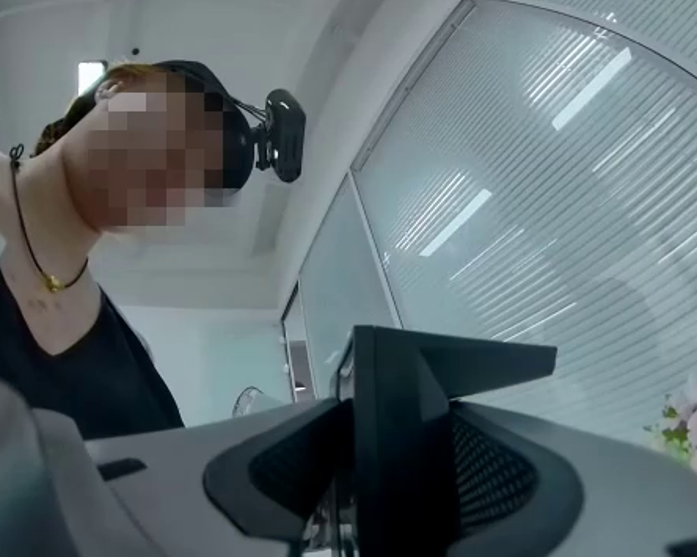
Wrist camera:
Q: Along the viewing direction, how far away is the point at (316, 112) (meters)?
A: It's roughly 1.964 m from the lens.
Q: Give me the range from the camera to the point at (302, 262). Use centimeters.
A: 194.7 cm, roughly.
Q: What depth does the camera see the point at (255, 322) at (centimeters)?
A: 259.3 cm.
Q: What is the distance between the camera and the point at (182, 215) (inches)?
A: Looks like 97.4 in.
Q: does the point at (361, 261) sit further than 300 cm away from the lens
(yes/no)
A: No.
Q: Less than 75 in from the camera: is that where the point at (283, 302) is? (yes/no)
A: No.
